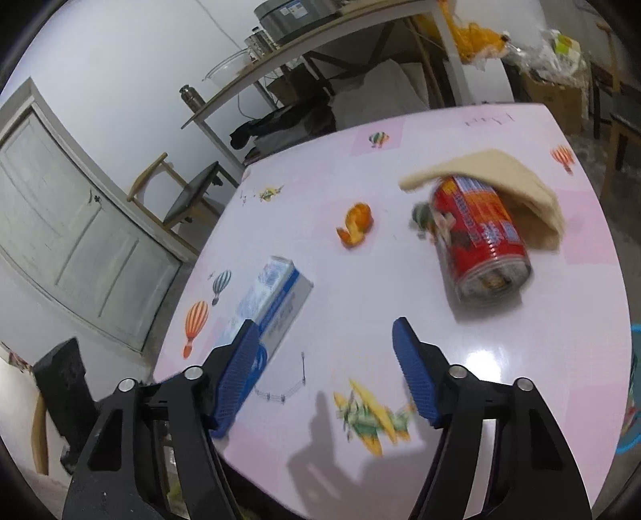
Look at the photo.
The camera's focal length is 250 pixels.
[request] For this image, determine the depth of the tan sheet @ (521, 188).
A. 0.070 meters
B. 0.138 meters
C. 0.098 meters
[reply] B.
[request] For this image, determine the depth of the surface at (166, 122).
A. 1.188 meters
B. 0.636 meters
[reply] A.
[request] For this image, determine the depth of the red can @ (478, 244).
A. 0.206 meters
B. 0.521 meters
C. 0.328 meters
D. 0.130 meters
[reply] D.
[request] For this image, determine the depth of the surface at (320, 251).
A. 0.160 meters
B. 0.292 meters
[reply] B.
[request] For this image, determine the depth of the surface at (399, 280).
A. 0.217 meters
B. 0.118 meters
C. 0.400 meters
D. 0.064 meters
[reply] A.
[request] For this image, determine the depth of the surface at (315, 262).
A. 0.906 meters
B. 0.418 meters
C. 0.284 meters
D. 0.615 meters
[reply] C.
